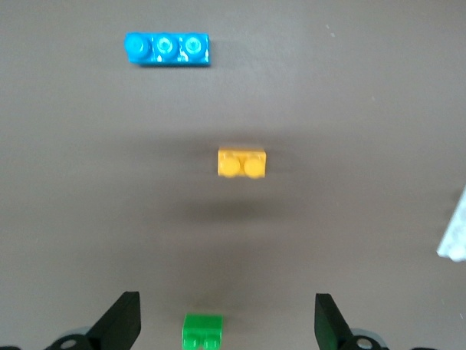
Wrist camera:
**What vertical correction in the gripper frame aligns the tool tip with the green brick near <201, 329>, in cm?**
Go 18.8 cm down.

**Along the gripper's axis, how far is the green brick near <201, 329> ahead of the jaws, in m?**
The green brick near <201, 329>: 0.288 m.

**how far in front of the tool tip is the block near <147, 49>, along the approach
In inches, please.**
The block near <147, 49>: 7.4 in.

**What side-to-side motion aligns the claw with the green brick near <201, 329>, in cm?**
Best guess: 6.2 cm to the left.

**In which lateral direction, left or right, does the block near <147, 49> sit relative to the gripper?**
Going by the photo, left.

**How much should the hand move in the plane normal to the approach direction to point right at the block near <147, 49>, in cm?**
It's 10.4 cm to the left and 20.3 cm up in the gripper's frame.

